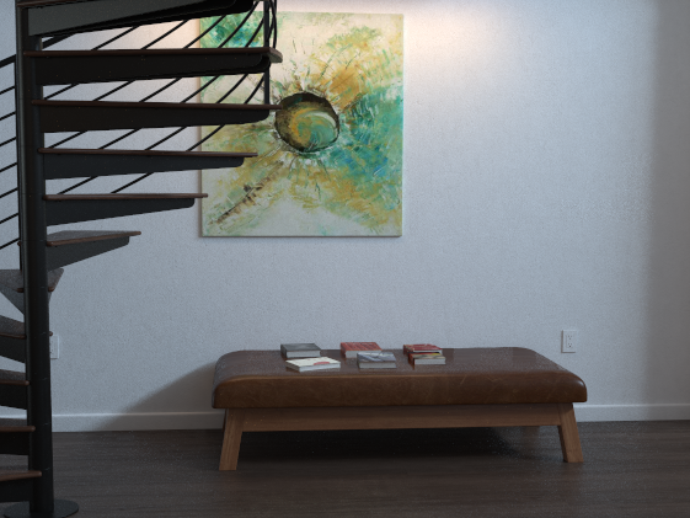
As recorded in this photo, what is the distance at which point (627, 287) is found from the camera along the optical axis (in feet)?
20.3

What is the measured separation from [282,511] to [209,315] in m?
1.72

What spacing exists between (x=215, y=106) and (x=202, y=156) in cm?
38

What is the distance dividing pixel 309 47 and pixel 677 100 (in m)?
2.08

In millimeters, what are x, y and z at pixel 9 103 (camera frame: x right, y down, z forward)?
(-1765, -813, 5792)

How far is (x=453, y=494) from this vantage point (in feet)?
15.5

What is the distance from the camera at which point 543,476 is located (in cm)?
502

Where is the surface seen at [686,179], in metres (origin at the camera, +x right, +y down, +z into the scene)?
(1.93, -0.45, 6.16)

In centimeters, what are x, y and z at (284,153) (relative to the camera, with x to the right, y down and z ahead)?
(-33, -57, 594)

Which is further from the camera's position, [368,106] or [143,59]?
[368,106]

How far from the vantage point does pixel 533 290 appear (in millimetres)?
6129

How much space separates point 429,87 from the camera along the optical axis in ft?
19.7

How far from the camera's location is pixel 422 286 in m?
6.07

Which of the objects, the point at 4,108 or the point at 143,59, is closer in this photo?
the point at 143,59

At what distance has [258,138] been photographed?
592 centimetres

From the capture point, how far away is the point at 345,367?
5.35m

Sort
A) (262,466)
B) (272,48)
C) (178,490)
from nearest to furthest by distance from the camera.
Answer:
(272,48), (178,490), (262,466)

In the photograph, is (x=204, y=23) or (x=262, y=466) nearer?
(x=262, y=466)

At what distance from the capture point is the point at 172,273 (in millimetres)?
5934

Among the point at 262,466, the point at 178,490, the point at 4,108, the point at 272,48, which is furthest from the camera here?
the point at 4,108

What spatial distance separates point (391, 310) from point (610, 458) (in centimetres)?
145

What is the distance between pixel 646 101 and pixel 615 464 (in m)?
2.10

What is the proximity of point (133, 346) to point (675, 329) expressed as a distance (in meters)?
3.06
